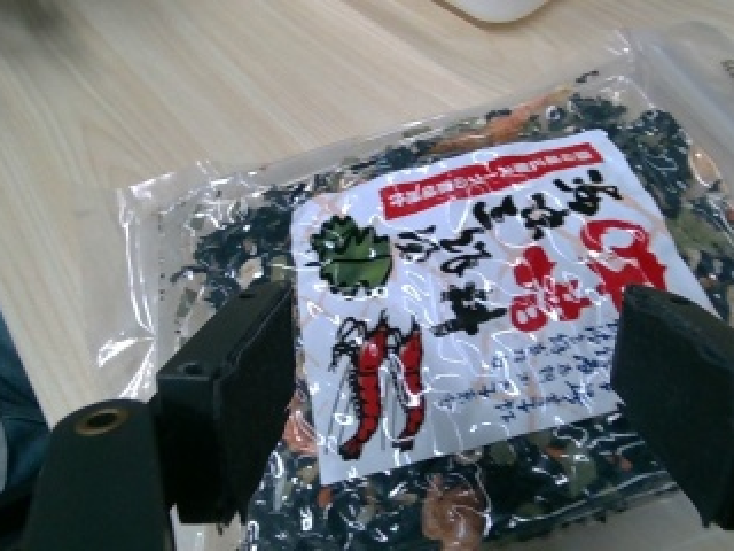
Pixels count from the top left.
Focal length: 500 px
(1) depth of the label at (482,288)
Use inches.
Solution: Looks like 6.0 inches.
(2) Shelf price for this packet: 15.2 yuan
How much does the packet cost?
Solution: 15.2 yuan
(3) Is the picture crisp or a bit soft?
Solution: A bit soft and grainy
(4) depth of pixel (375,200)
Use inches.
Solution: Somewhere near 7.0 inches.
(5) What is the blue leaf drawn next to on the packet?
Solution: The drawn leaf is green, not blue, and it is next to the red shrimp.
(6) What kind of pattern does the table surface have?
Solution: Light wood grain
